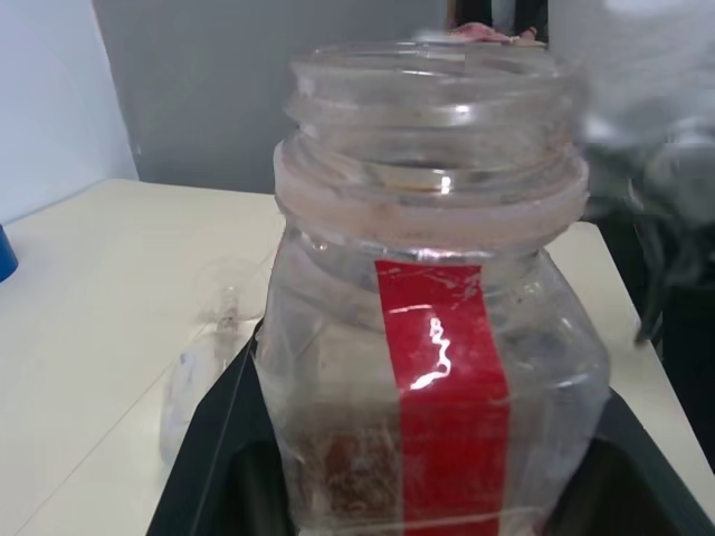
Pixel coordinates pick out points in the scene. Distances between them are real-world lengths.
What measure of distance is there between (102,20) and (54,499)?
29.88 inches

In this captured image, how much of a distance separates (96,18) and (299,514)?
90.4 centimetres

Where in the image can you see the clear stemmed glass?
[213, 336]

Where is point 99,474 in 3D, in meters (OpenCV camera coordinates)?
(-0.166, 0.131, 0.281)

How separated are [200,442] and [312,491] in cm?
1.7

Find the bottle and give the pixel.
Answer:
(430, 324)

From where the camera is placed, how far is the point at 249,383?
2.73 inches

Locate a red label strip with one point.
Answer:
(439, 401)

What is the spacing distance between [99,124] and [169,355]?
1.876ft

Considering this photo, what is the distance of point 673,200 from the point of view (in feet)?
0.794

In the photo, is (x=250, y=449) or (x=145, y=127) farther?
(x=145, y=127)

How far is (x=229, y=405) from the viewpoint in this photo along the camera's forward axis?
6.6cm

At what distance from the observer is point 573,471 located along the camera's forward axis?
0.064 metres

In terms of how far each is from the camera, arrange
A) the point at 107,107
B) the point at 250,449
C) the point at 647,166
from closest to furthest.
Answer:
the point at 250,449
the point at 647,166
the point at 107,107

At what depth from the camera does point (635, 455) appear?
2.39 inches

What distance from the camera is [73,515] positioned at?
0.258 m

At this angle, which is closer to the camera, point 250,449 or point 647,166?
point 250,449

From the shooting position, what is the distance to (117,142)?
793 millimetres

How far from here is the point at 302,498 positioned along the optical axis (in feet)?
0.205

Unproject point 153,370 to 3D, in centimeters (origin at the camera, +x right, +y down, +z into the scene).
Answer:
(-16.8, 8.2, 36.0)
